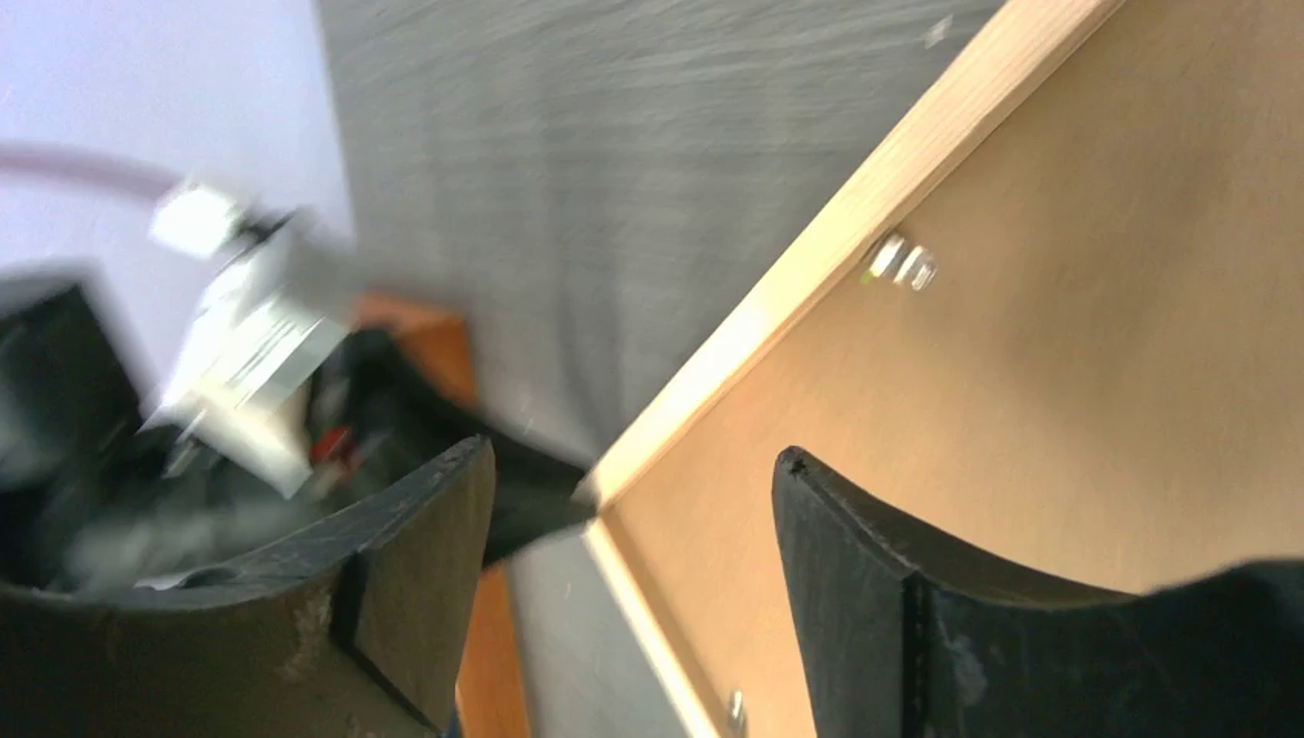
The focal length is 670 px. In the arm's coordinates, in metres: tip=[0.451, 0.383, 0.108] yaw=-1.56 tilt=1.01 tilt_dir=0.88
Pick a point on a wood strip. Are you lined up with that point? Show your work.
Wood strip: pixel (975, 85)
Where the gripper would land if it went straight down: (848, 384)
Offset right in the picture ≈ 0.035 m
Offset up in the picture ≈ 0.080 m
Picture right, in the arm's axes = (cos(yaw), sin(yaw)) = (cos(-1.56), sin(-1.56)) = (0.011, -1.000)
Picture up, in the arm's axes = (-sin(yaw), cos(yaw)) = (1.000, 0.011)
Move = offset right × picture right + offset up × picture up = 0.035 × (0.011, -1.000) + 0.080 × (1.000, 0.011) = (0.080, -0.034) m
Goal = tip + move = (0.451, 0.383) + (0.080, -0.034) = (0.531, 0.349) m
Distance to move = √(0.080² + (-0.034)²) = 0.087 m
Lined up (within 0.02 m)? 0.087 ≥ 0.02, so no
